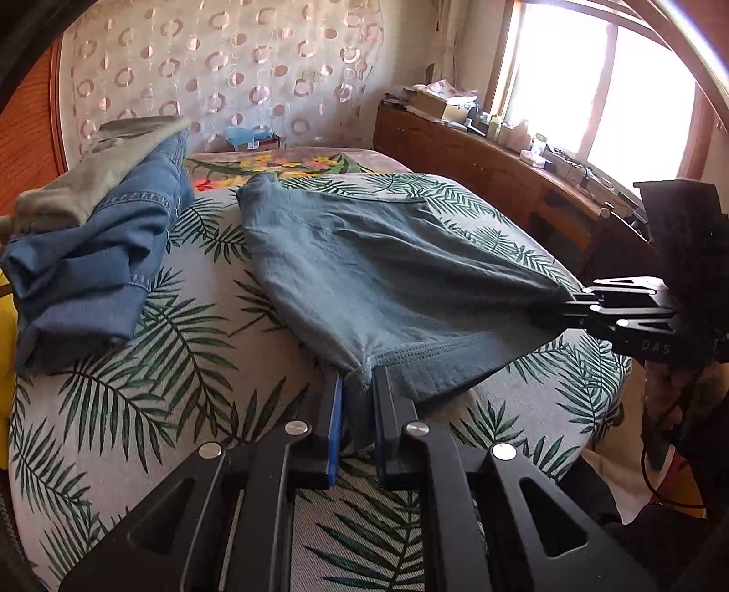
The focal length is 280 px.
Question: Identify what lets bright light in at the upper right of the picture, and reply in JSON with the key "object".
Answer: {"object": "window"}

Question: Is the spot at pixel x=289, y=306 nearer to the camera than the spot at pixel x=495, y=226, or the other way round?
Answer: The spot at pixel x=289, y=306

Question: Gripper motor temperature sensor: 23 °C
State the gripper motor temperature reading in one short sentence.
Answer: The gripper motor temperature is 23 °C.

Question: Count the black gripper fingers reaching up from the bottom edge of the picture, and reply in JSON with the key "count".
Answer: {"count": 2}

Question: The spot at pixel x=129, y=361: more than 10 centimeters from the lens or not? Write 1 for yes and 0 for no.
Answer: 1

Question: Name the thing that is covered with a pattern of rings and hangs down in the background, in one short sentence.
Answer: It is a curtain.

